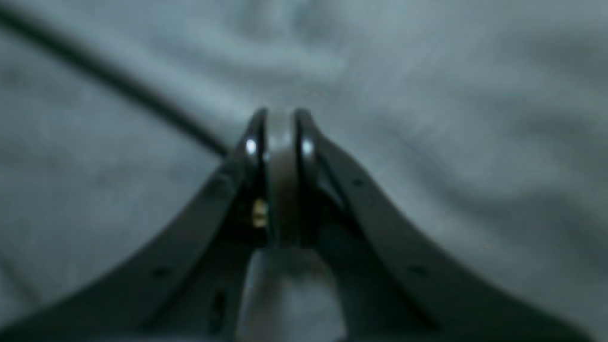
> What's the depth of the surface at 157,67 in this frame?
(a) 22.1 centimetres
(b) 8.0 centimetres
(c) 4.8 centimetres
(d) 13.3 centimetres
d
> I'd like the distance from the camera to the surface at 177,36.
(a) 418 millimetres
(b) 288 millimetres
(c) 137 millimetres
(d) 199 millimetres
c
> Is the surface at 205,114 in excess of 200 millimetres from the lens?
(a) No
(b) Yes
a
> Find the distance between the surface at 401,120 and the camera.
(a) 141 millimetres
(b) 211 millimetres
a
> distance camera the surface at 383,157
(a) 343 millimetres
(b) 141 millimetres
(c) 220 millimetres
b
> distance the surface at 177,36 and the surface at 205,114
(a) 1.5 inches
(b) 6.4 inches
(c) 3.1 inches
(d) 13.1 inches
a
